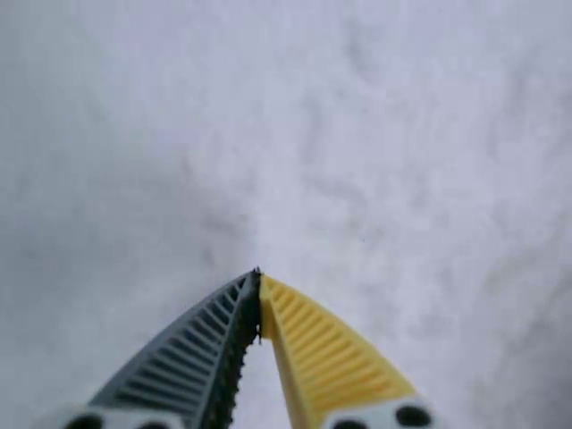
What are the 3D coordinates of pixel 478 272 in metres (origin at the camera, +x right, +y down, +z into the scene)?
(0.062, 0.018, 0.130)

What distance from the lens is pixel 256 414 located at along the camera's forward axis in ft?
0.49

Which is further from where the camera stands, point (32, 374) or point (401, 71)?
point (32, 374)

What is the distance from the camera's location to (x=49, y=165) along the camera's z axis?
0.415 feet

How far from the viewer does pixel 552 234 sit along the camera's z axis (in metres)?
0.13

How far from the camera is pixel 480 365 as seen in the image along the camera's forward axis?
139 millimetres

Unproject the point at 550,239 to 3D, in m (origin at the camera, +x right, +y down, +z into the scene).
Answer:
(0.083, 0.008, 0.127)

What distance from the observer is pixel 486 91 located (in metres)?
0.12

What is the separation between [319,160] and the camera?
123mm

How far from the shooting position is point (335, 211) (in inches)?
5.00

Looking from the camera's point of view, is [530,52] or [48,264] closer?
[530,52]

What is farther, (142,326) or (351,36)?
(142,326)

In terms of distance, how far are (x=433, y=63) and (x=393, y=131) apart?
2.1cm

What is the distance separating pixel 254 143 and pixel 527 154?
81mm

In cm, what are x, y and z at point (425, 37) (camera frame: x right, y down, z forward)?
(3.9, -4.9, 11.2)

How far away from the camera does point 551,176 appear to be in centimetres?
12.1

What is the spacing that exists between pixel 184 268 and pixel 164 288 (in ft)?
0.03

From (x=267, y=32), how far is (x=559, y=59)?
82 millimetres

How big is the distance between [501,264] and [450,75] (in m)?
0.06

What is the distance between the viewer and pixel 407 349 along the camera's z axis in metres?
0.14

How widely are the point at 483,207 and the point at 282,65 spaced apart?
2.93 inches
